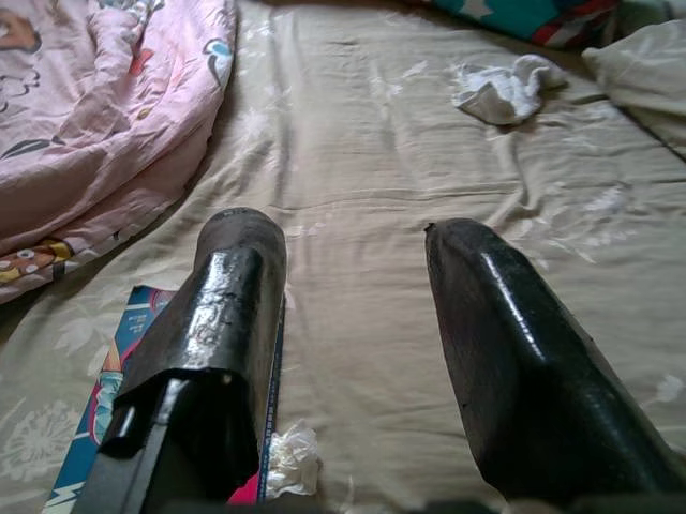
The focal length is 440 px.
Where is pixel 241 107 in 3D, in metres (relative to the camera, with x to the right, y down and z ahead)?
(-0.150, -0.217, 0.642)

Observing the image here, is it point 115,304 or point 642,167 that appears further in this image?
point 642,167

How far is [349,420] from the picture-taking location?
0.352 m

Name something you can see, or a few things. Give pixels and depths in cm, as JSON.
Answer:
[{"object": "small crumpled white scrap", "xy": [286, 462], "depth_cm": 31.7}]

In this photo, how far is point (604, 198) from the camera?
21.63 inches

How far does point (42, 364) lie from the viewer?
14.83 inches

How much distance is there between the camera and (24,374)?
0.371m

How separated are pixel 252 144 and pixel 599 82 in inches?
22.62

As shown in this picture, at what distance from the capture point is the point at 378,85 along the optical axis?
2.322 feet

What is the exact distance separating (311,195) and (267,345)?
0.470 meters

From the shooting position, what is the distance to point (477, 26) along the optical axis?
84.2cm

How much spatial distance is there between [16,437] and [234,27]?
696 mm

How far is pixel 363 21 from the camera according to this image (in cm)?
84.9

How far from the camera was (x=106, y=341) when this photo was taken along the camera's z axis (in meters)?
0.392

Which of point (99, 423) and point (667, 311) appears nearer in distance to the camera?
point (99, 423)

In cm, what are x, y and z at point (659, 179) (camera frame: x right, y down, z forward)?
(42.7, -9.9, 57.6)

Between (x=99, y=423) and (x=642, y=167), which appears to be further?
(x=642, y=167)

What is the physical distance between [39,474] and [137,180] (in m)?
0.293
